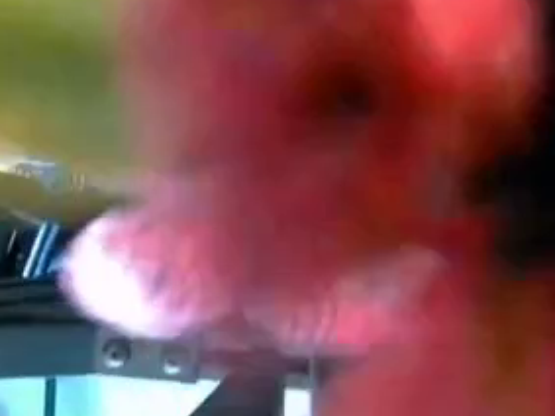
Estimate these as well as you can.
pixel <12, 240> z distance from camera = 449mm.
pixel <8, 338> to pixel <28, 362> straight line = 10mm.
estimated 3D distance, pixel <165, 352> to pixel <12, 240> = 283mm.
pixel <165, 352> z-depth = 213mm.
